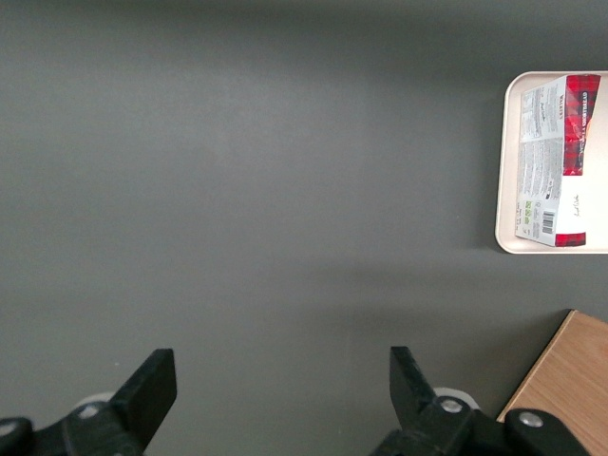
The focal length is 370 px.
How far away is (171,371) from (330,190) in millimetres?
440

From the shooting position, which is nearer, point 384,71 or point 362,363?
point 384,71

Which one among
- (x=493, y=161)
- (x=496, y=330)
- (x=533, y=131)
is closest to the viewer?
(x=533, y=131)

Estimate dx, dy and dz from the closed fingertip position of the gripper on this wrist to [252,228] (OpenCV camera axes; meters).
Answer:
(-0.072, -0.059, 0.407)

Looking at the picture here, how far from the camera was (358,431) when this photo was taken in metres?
0.624

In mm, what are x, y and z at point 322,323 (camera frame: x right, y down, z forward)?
(25, 146, 593)

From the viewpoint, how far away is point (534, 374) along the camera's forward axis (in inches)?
22.92

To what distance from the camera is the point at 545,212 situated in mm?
486

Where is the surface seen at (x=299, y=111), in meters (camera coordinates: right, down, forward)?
(-0.010, -0.179, 0.542)

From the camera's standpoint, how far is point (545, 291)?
57.9 cm

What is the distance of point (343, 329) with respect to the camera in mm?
594

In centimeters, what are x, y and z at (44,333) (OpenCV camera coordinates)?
(-43.3, 16.7, 60.4)

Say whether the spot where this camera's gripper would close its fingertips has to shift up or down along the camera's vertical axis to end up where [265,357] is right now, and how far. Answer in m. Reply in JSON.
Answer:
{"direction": "down", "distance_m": 0.152}

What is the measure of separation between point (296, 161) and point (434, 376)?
0.414 m

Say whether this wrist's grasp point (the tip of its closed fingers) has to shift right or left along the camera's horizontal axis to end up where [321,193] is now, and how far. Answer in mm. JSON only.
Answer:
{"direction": "right", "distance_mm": 35}

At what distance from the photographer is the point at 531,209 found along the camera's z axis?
1.697 ft

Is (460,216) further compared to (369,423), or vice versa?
(369,423)

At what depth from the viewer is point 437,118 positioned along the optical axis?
0.540 meters

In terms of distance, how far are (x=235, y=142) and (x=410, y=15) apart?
0.310 metres

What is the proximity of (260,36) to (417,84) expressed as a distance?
236mm

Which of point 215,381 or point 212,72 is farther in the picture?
point 215,381

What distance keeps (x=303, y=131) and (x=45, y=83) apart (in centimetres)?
38.7

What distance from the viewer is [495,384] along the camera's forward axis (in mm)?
606

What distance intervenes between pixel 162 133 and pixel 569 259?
25.74 inches

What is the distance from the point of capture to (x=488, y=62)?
1.729 ft

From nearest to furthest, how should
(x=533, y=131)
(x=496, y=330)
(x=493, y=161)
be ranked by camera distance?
(x=533, y=131) < (x=493, y=161) < (x=496, y=330)

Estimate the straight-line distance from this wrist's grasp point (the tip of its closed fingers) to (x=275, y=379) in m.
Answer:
0.487
